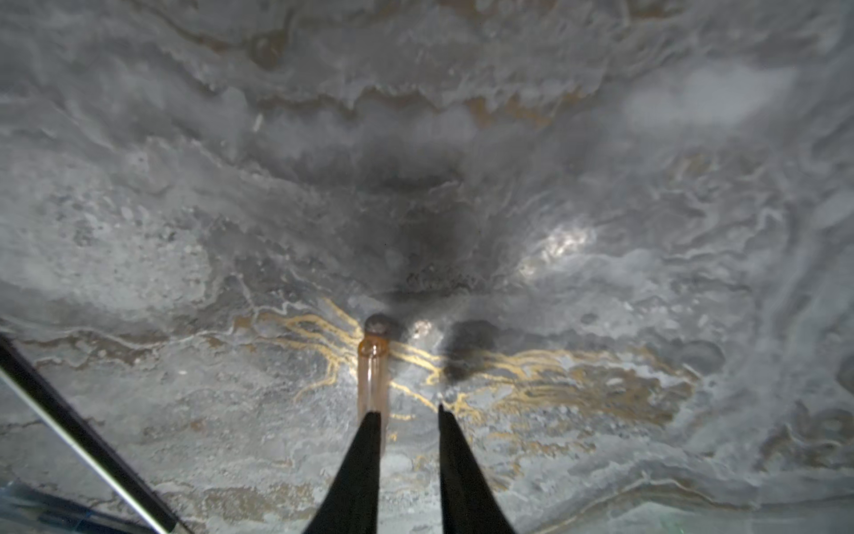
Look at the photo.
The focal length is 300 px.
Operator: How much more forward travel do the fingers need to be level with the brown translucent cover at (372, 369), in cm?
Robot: About 1.4 cm
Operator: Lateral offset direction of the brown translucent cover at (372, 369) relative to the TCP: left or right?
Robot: Left
